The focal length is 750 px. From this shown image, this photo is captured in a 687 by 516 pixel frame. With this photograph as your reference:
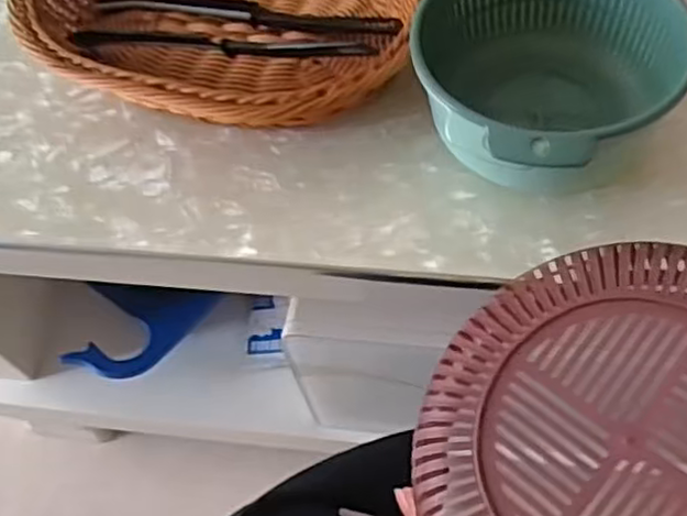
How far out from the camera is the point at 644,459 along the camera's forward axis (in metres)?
0.267

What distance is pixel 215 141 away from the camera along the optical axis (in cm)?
51.0

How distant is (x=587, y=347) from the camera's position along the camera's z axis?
295 mm

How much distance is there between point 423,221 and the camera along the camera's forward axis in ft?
1.488

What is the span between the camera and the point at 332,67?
0.516m

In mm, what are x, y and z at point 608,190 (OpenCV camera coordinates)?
(164, -42, 449)

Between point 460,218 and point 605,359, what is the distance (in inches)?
7.09

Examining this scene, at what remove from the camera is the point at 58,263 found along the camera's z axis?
1.606ft

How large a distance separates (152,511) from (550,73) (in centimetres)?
65.3

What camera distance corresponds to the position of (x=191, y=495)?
883mm

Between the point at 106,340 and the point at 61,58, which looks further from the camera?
the point at 106,340

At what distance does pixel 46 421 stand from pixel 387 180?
583 millimetres

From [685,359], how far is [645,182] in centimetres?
20.1

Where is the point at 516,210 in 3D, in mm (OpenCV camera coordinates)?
(107, -29, 455)

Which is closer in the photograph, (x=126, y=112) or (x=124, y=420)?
(x=126, y=112)

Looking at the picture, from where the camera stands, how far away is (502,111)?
0.488m

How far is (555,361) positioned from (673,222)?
18.5cm

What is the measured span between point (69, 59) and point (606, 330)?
36.2 centimetres

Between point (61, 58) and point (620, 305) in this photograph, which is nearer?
point (620, 305)

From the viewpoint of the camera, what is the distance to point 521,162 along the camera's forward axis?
392 mm

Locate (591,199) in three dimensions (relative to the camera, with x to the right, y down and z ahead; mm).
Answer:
(153, -36, 449)

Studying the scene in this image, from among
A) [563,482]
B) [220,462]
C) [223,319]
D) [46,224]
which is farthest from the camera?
[220,462]

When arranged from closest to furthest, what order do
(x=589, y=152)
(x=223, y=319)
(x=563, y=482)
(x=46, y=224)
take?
(x=563, y=482) < (x=589, y=152) < (x=46, y=224) < (x=223, y=319)
